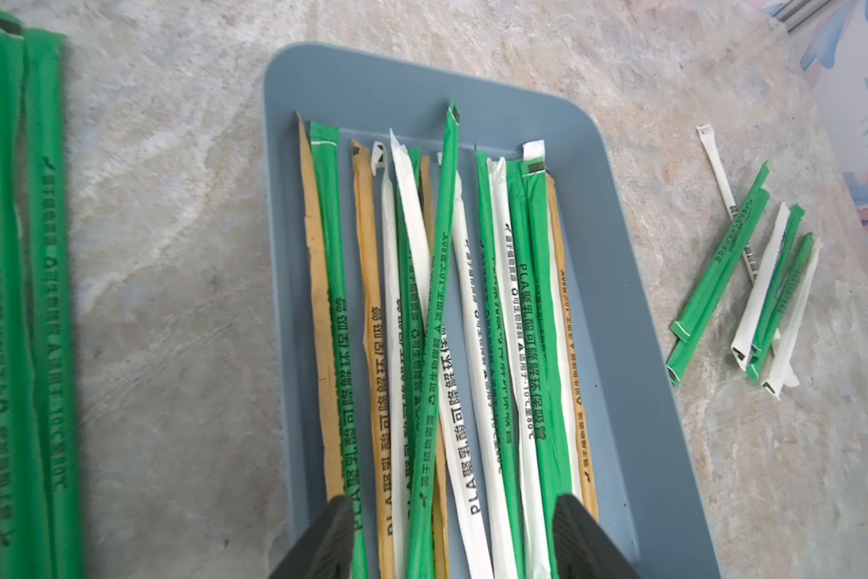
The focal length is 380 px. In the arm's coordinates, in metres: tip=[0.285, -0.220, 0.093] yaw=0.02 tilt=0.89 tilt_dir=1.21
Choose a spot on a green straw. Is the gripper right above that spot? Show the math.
Green straw: pixel (324, 133)
Going straight down, the gripper lands at: (386, 480)
Offset right in the image ≈ -0.040 m
Offset up in the image ≈ 0.150 m
Image right, in the arm's axes = (cos(yaw), sin(yaw)) = (cos(0.02), sin(0.02)) = (1.000, 0.020)
Image up, in the arm's axes = (-sin(yaw), cos(yaw)) = (-0.020, 1.000)
Move = offset right × image right + offset up × image up = -0.040 × (1.000, 0.020) + 0.150 × (-0.020, 1.000) = (-0.043, 0.149) m
Target = tip + move = (0.285, -0.220) + (-0.043, 0.149) = (0.242, -0.071) m
Length of the move = √((-0.043)² + 0.149²) = 0.155 m
Lined up (within 0.02 m)? 0.155 ≥ 0.02, so no
